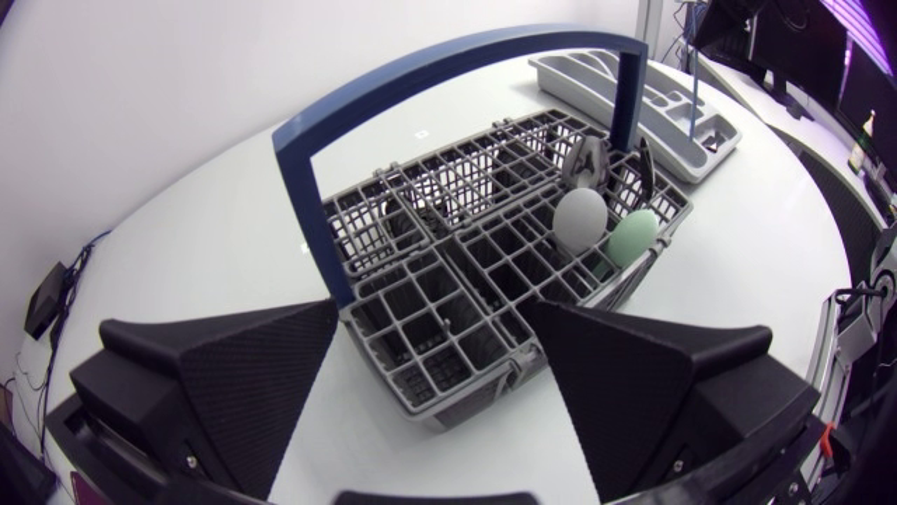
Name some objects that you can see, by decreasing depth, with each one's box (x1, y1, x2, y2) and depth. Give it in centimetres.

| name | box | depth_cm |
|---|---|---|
| gray dishwasher cutlery basket | [275, 27, 691, 429] | 16.2 |
| light green spoon | [593, 209, 659, 279] | 13.0 |

